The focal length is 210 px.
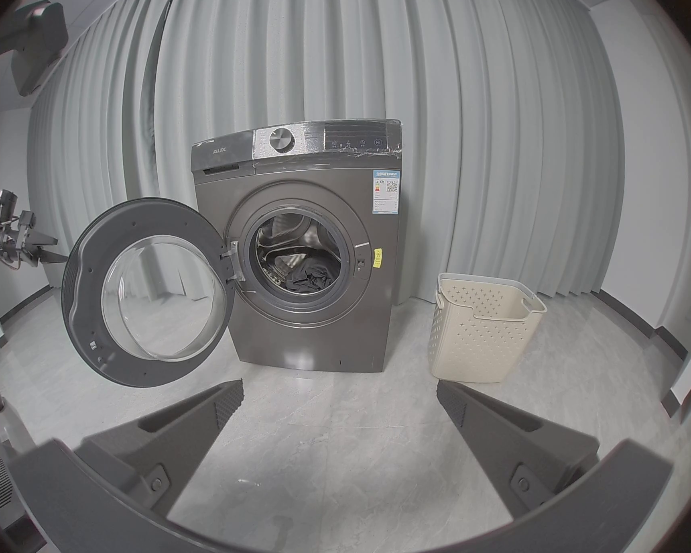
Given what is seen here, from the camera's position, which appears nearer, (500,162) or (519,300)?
(519,300)

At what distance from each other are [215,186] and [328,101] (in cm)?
70.7

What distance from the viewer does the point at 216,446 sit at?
0.463m

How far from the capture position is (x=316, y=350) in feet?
2.390

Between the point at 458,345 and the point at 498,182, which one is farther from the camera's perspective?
the point at 498,182

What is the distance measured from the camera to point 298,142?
17.91 inches

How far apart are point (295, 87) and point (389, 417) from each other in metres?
1.480

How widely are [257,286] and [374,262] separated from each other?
38.1 centimetres

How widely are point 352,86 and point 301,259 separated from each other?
898 mm

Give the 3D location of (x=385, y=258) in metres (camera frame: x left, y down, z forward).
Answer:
(-0.111, -0.052, 0.576)

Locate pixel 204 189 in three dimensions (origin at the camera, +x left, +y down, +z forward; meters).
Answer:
(0.414, -0.258, 0.509)

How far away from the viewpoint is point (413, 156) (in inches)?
36.39

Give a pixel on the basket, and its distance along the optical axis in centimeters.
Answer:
[483,326], 60.1 centimeters

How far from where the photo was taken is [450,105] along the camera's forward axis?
796mm

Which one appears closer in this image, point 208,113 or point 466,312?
point 466,312

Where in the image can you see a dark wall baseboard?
(641, 323)

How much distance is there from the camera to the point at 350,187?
1.647 ft

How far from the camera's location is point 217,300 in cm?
54.5

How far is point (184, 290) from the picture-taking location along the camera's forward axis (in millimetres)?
1257
